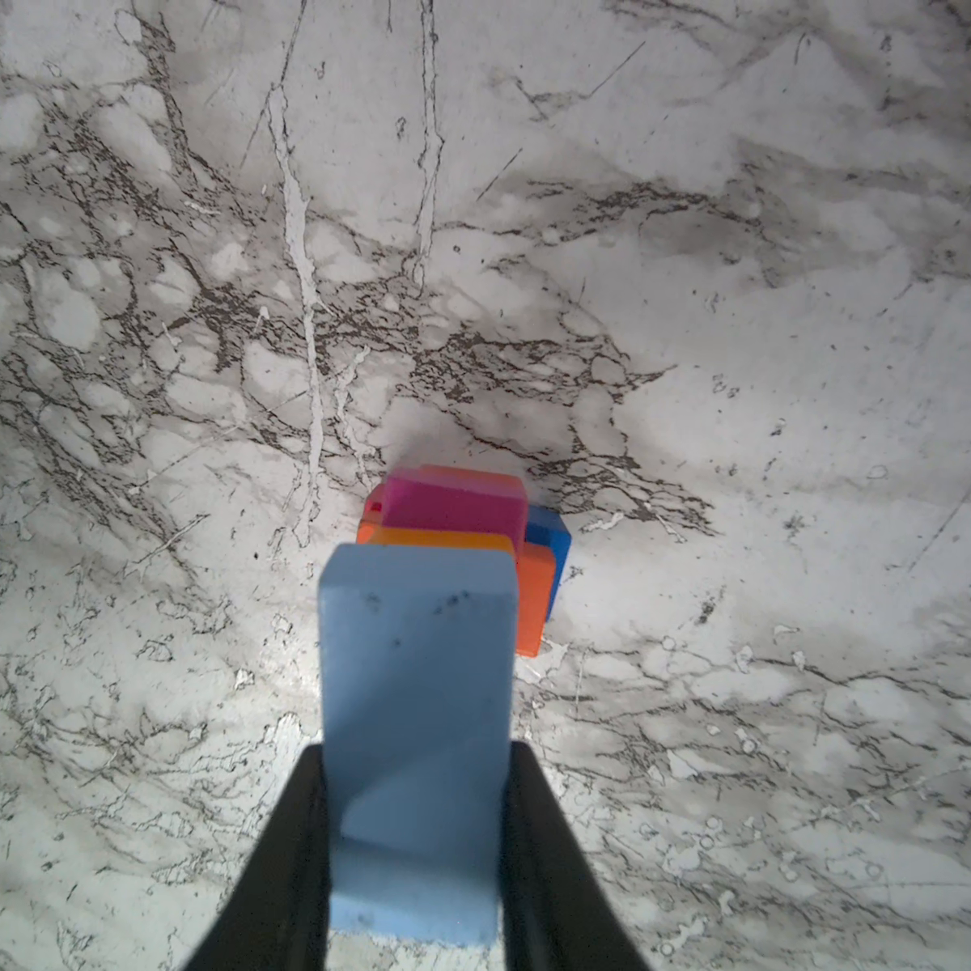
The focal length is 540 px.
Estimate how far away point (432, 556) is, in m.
0.09
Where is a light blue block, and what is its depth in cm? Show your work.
Position in the image: (418, 608)
Edge pixels: (323, 739), (509, 749)
Span in the image = sqrt((509 - 323)^2 + (749 - 739)^2) = 186 px
True span ≈ 2.8 cm
Distance from the camera = focal length * true span / span in the image = 540 * 2.8 / 186 = 8.1 cm
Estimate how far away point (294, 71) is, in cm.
19.3
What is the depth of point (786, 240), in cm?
18.1
